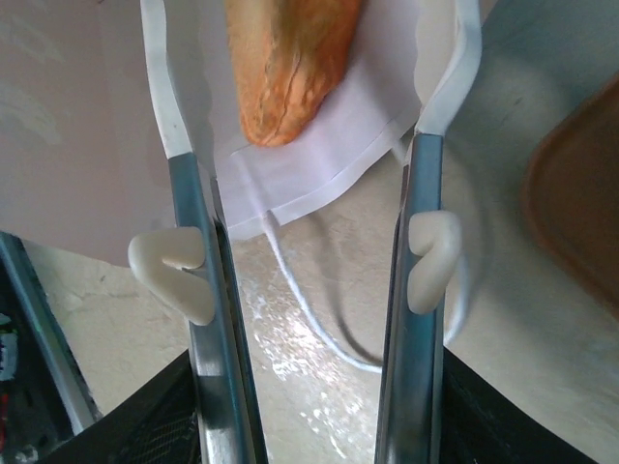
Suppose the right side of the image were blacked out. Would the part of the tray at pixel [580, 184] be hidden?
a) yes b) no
a)
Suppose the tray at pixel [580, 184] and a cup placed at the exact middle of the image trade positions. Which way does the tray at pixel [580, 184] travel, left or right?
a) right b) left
b)
